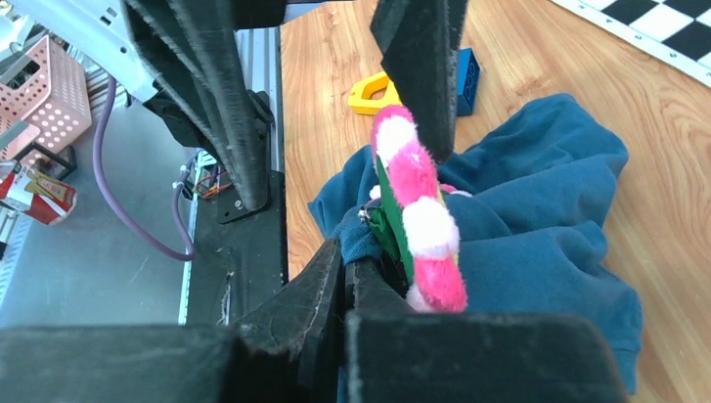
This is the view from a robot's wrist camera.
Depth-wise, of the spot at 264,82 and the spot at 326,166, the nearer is the spot at 326,166.
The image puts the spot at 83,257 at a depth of 579mm.
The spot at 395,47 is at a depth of 167mm.
